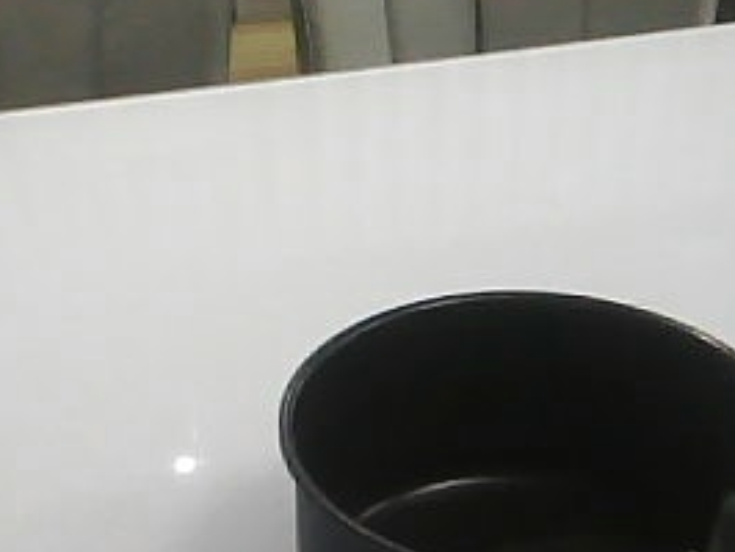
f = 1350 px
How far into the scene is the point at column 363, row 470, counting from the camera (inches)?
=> 20.7 in
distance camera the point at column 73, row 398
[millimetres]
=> 619 mm
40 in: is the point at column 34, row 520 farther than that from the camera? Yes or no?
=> no
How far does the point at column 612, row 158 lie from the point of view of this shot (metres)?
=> 0.854 m
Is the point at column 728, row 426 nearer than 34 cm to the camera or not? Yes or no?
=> no
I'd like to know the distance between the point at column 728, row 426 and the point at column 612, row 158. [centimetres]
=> 39.9 cm
